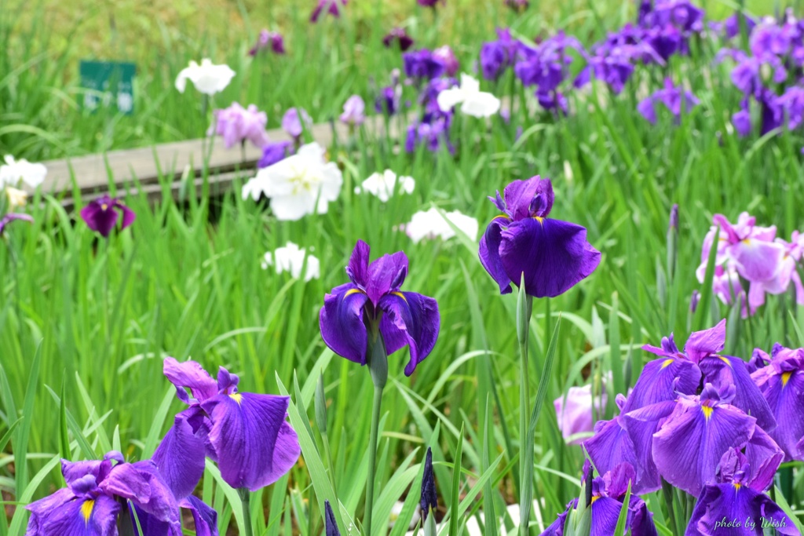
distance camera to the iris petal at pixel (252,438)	108 centimetres.
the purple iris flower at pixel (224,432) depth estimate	108 centimetres.
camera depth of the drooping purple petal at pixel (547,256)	114 centimetres.
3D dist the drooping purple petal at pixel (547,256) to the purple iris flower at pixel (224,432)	32 centimetres.
